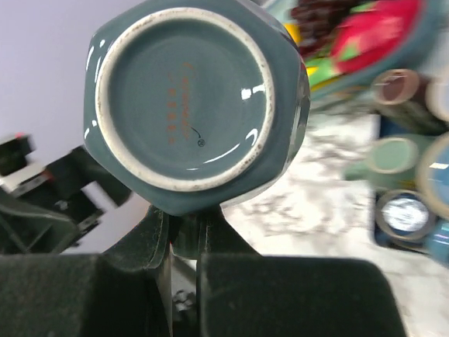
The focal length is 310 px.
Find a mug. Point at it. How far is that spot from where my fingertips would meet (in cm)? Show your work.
Where the fingertips would meet: at (190, 198), depth ≈ 14.9 cm
Mug: at (196, 102), depth ≈ 9.0 cm
Ahead = object depth - fingertip depth = 9.0 - 14.9 = -5.9 cm
Right of the fingertips ≈ 0.4 cm
Down from the fingertips ≈ -3.6 cm
Distance = sqrt(ahead^2 + right^2 + down^2) = sqrt((-5.9)^2 + 0.4^2 + (-3.6)^2) = 6.9 cm
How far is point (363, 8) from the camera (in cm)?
39.5
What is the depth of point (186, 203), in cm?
9.3
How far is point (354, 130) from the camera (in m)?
0.470
